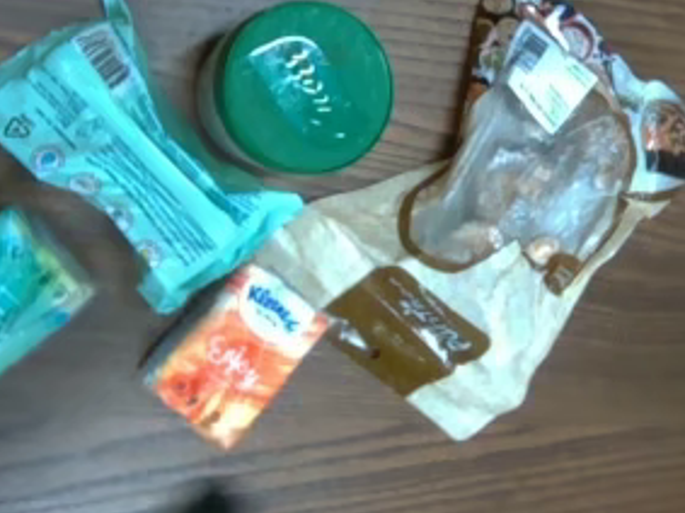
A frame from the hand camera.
[request] what is distance between the orange pack at (223, 364) and the long teal packet at (66, 105)
(in inches)
[reply] 5.0
[request] What is the real-world size of the orange pack at (223, 364) at its longest in inches?
[reply] 2.9
[request] Width of the orange pack at (223, 364) please. (in inches)
[reply] 1.9
